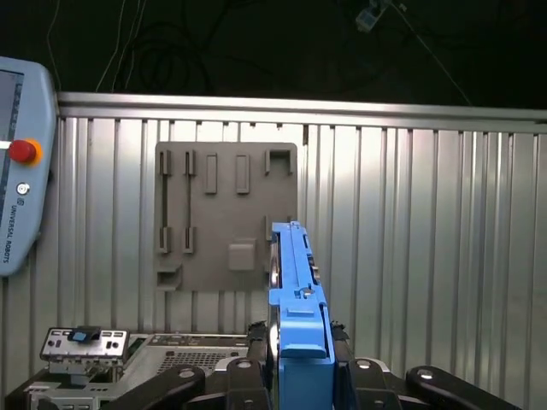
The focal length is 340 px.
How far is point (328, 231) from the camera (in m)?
0.51
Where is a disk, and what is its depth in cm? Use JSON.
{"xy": [295, 283], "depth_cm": 16.5}
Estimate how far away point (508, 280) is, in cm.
51.5
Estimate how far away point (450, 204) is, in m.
0.51
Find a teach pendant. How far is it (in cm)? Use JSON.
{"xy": [21, 171], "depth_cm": 45.2}
